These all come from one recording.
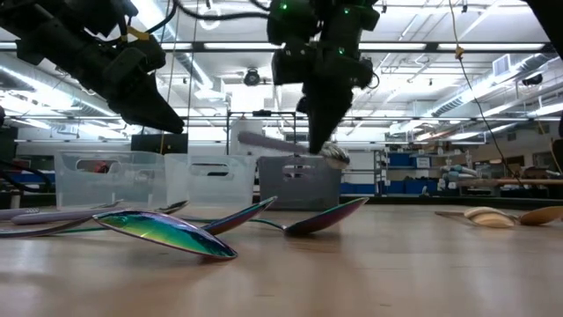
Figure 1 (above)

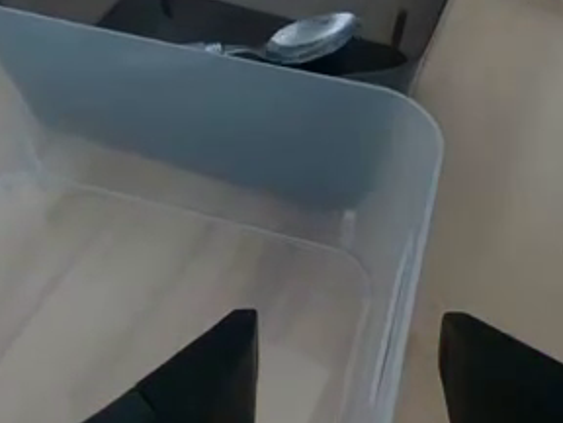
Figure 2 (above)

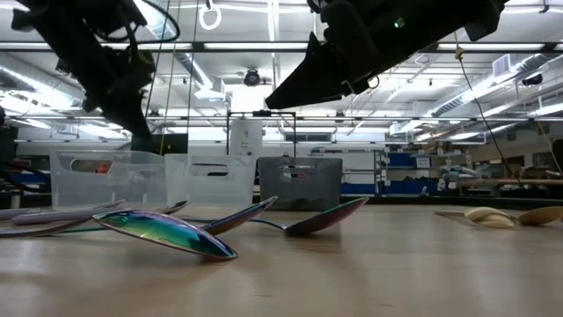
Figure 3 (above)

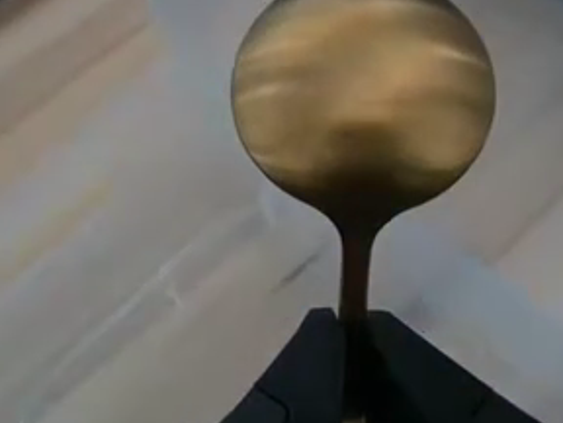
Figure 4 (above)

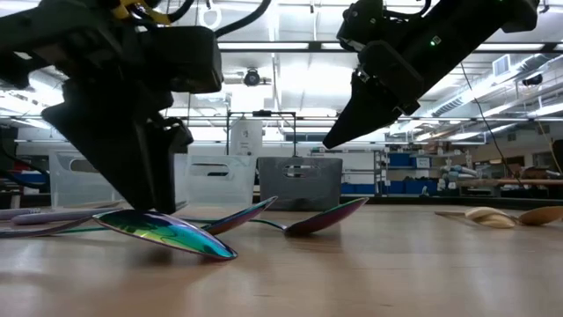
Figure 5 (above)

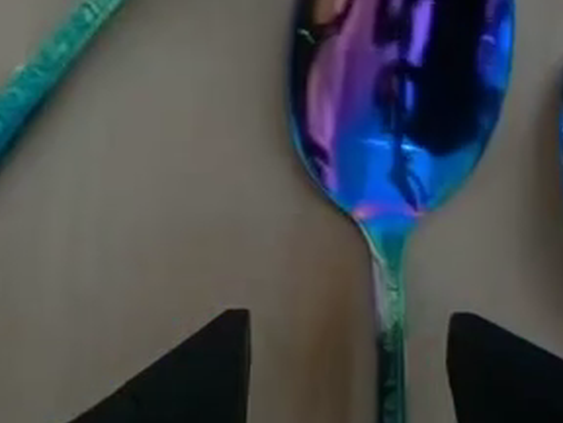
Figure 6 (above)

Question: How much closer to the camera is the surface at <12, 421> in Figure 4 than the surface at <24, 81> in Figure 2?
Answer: 5.8 centimetres.

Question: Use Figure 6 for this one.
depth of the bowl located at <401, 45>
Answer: 11.5 centimetres.

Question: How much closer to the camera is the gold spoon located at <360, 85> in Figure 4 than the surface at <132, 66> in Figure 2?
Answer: 14.6 centimetres.

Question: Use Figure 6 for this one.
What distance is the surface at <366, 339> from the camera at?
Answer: 12.4 centimetres.

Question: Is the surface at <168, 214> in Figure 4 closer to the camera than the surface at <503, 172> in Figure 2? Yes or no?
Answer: Yes.

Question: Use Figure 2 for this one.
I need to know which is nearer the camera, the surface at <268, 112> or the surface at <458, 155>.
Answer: The surface at <268, 112>.

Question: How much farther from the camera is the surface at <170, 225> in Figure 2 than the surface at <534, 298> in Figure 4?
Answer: 5.3 centimetres.

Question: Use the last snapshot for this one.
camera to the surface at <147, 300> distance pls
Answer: 11.9 centimetres.

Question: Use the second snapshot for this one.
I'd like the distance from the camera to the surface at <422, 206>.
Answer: 19.2 centimetres.

